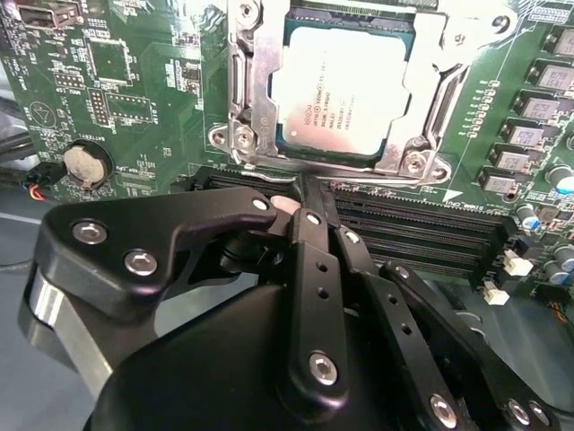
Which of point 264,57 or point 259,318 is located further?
point 264,57

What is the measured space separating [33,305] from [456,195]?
15.3cm

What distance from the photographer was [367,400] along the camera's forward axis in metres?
0.070

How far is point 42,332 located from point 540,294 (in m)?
0.209

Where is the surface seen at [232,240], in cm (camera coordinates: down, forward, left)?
(0.8, 10.7, 1.6)

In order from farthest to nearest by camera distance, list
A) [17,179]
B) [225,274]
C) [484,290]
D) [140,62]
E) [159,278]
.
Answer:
[17,179]
[484,290]
[140,62]
[225,274]
[159,278]

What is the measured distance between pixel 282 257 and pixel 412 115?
0.237ft

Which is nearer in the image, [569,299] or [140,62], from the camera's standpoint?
[140,62]

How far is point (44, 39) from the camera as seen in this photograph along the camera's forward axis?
0.467ft

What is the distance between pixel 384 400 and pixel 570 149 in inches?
4.90

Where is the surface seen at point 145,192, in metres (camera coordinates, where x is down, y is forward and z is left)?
(-0.011, 0.183, 0.072)

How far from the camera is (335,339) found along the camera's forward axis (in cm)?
7.1

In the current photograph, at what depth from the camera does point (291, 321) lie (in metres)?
0.071

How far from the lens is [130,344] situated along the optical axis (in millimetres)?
64

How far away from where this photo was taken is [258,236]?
10.8cm

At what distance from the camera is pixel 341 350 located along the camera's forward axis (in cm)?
6.8

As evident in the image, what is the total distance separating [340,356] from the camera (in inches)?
2.64
